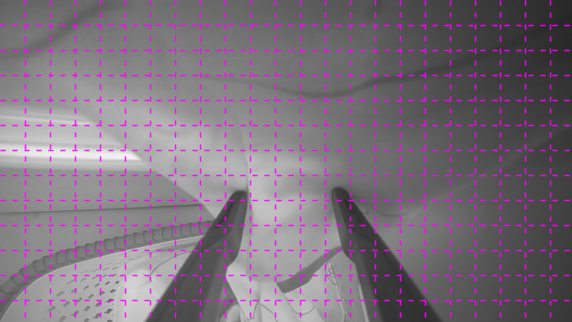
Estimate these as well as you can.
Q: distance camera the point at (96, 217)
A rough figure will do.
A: 21 cm.
